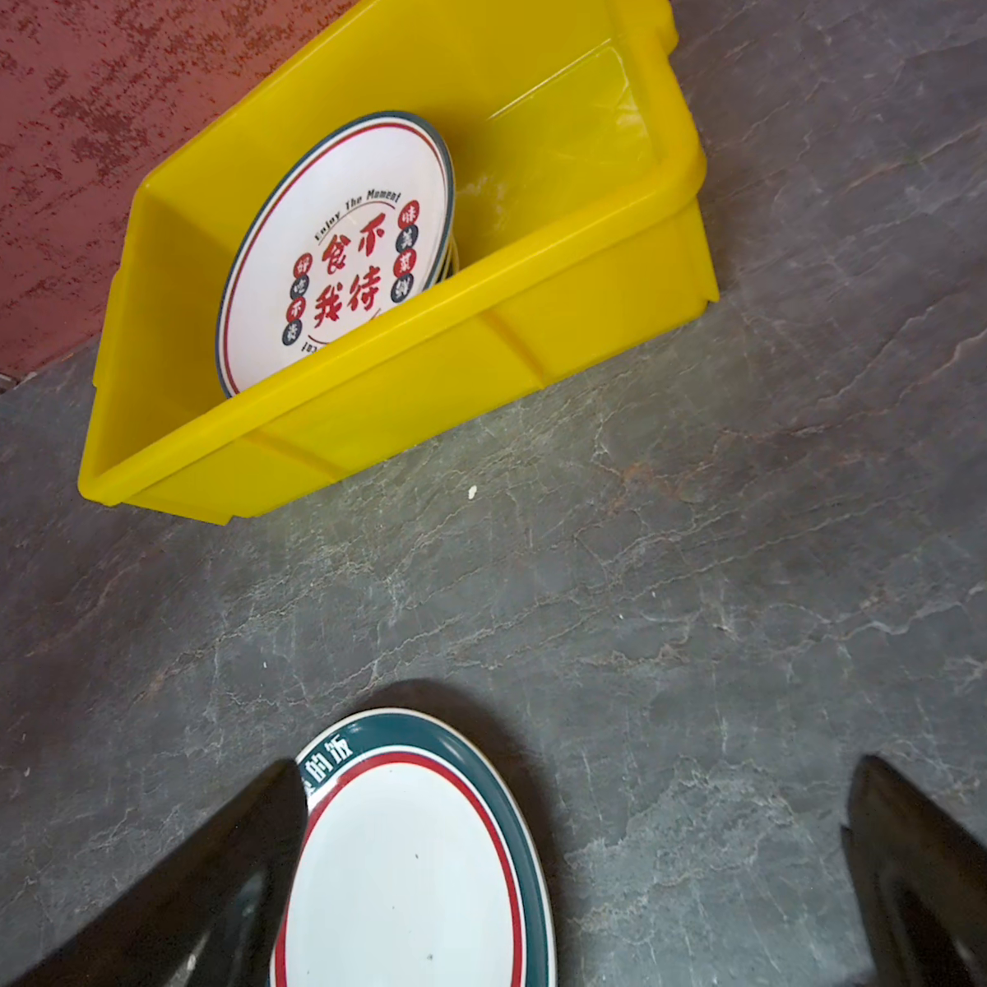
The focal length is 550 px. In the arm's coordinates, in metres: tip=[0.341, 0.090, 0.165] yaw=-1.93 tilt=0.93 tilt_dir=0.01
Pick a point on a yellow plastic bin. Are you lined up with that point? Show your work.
Yellow plastic bin: at (546, 87)
Going straight down, the gripper lands at: (734, 758)
Error right in the image: about -0.082 m
Error up in the image: about 0.389 m
Image right, in the arm's axes = (cos(yaw), sin(yaw)) = (cos(-1.93), sin(-1.93)) = (-0.352, -0.936)
Image up, in the arm's axes = (-sin(yaw), cos(yaw)) = (0.936, -0.352)
Move = error right * image right + error up * image up = -0.082 * (-0.352, -0.936) + 0.389 * (0.936, -0.352) = (0.393, -0.060) m
New position = tip + move = (0.341, 0.090) + (0.393, -0.060) = (0.734, 0.030) m
Length of the move = sqrt(0.393^2 + (-0.060)^2) = 0.398 m
Lined up (within 0.02 m)? 0.398 >= 0.02, so no
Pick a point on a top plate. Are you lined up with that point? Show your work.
Top plate: at (349, 234)
Going straight down, the gripper lands at: (734, 758)
Error right in the image: about -0.206 m
Error up in the image: about 0.287 m
Image right, in the arm's axes = (cos(yaw), sin(yaw)) = (cos(-1.93), sin(-1.93)) = (-0.352, -0.936)
Image up, in the arm's axes = (-sin(yaw), cos(yaw)) = (0.936, -0.352)
Move = error right * image right + error up * image up = -0.206 * (-0.352, -0.936) + 0.287 * (0.936, -0.352) = (0.341, 0.092) m
New position = tip + move = (0.341, 0.090) + (0.341, 0.092) = (0.682, 0.182) m
Length of the move = sqrt(0.341^2 + 0.092^2) = 0.353 m
Lined up (within 0.02 m)? 0.353 >= 0.02, so no
